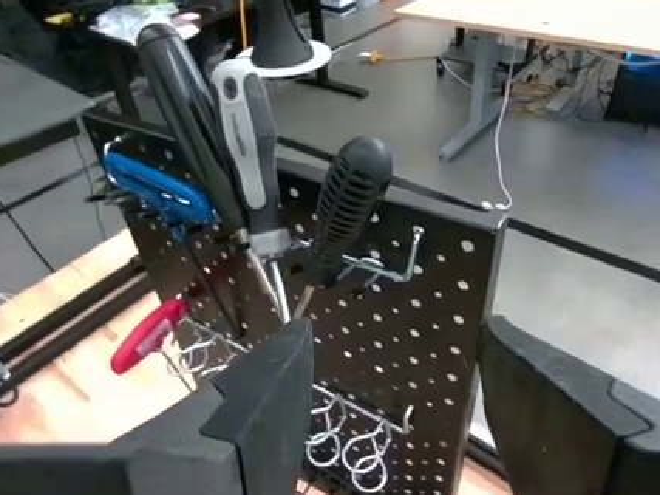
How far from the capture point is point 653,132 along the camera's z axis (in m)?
2.63

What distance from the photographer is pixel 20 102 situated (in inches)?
40.29

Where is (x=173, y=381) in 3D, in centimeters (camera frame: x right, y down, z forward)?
(-21.7, 18.7, 70.2)

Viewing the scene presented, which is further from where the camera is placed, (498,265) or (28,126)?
(28,126)

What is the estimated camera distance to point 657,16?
1.98 m

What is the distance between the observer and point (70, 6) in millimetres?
2321

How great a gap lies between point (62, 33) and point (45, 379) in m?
2.20

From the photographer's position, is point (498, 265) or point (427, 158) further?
point (427, 158)

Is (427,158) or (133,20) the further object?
(427,158)

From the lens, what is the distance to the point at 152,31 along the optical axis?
266mm

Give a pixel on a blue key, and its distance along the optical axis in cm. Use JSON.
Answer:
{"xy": [155, 189], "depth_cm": 31.4}

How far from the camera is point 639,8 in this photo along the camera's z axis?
206.7cm

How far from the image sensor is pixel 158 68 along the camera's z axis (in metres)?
0.27

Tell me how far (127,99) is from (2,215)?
2.851 ft

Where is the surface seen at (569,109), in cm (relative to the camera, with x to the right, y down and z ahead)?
(143.0, -82.5, 291.0)

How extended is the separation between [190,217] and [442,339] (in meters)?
0.16

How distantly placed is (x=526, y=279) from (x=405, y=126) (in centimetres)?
133.3

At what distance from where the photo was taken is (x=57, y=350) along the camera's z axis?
2.488ft
